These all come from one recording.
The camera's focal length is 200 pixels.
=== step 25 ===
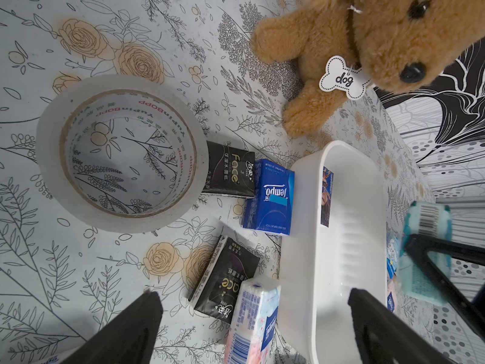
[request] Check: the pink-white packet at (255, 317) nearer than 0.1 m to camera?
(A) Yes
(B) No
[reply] B
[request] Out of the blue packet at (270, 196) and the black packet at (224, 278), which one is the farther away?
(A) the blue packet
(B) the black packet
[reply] A
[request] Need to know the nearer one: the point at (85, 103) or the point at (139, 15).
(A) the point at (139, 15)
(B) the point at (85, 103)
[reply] B
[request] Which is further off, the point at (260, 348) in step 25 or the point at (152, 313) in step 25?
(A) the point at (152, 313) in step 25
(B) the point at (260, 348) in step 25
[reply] B
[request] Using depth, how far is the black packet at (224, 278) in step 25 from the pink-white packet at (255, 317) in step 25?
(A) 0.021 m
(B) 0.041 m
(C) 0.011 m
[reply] B
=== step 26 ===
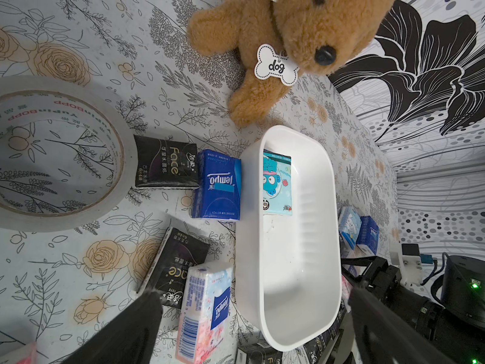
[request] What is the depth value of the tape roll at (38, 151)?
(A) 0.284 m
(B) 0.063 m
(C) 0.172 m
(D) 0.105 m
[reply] C
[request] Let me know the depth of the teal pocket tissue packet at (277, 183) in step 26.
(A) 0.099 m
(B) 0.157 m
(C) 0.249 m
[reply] C
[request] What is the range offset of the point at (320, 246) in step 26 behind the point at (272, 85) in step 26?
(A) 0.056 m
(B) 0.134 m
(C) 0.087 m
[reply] A
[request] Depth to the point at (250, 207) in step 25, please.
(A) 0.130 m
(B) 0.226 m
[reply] B
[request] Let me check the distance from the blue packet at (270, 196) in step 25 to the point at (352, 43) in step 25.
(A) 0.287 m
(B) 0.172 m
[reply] B
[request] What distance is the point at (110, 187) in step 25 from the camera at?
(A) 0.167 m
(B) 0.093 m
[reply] A
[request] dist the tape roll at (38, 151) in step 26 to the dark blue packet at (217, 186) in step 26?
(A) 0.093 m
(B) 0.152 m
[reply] B
